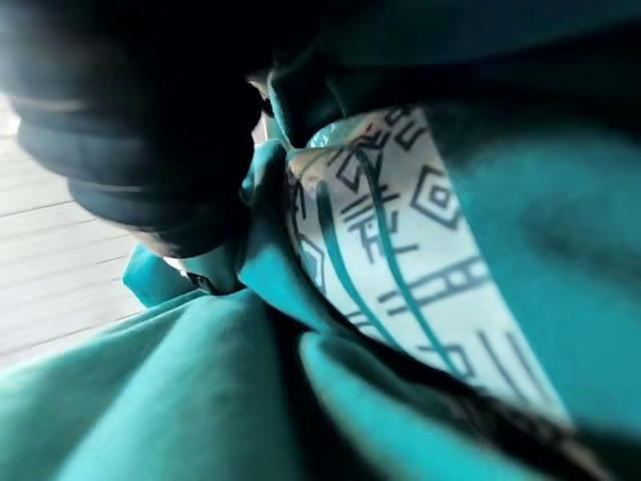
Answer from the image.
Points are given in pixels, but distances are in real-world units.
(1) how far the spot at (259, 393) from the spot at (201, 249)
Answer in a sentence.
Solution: As the crow flies, the spot at (259, 393) to the spot at (201, 249) is 0.037 m.
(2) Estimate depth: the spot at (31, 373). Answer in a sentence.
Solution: The spot at (31, 373) lies at roughly 0.076 m from the camera.
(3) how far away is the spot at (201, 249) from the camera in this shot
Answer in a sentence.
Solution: The z-distance from the camera to the spot at (201, 249) is 0.077 m.
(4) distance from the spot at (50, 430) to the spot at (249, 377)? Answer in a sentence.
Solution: The spot at (50, 430) and the spot at (249, 377) are 0.040 m apart.
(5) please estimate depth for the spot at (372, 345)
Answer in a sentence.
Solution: Along the camera's viewing axis, the spot at (372, 345) is 0.065 m out.
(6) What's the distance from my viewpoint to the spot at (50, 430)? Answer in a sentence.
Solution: The distance from the camera to the spot at (50, 430) comes out to 0.062 m.
